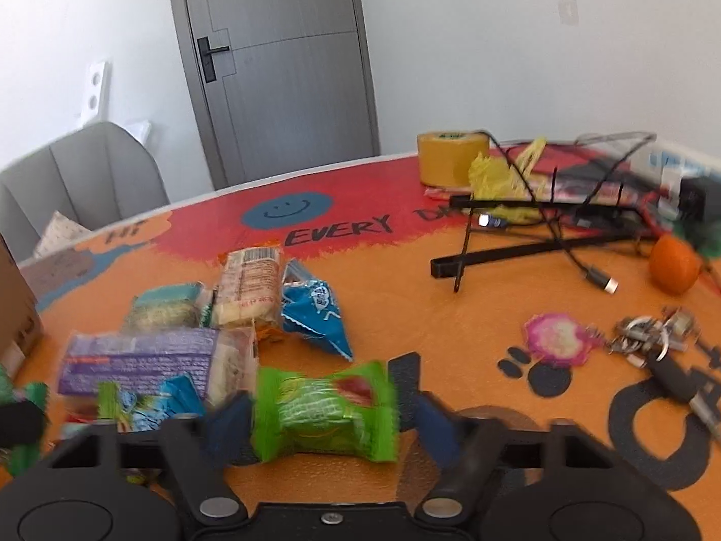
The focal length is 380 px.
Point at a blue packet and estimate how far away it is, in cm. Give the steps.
Location: (311, 312)
Opposite edges: (285, 331), (340, 316)
Span in pixels = sqrt((340 - 285)**2 + (331 - 316)**2) = 57 px
Actual span ~ 3.1 cm
Distance = focal length * actual span / span in pixels = 380 * 3.1 / 57 = 20.7 cm
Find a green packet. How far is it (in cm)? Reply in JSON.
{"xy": [345, 413], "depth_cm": 14.0}
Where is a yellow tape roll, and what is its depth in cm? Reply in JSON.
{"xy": [446, 155], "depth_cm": 34.6}
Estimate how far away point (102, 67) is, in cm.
126.2
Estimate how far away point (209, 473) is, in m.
0.066
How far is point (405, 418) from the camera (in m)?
0.161
